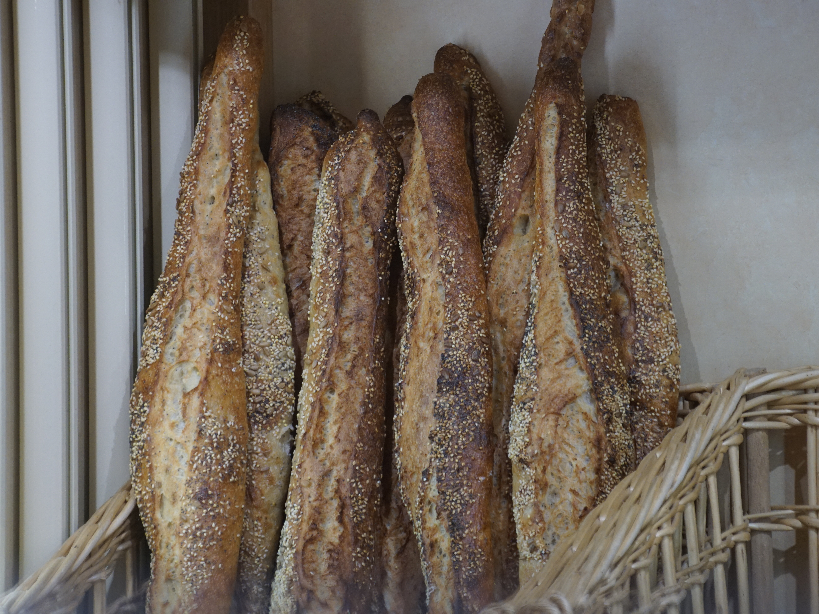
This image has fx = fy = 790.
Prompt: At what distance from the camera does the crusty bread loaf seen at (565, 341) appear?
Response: The crusty bread loaf seen at (565, 341) sits about 24.1 inches away.

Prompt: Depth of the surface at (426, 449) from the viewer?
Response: Around 24.6 inches.

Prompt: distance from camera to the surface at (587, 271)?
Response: Its depth is about 24.8 inches.

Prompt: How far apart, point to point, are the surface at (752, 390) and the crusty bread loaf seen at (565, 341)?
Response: ~6.0 inches

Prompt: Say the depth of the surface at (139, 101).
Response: Depth: 27.6 inches.

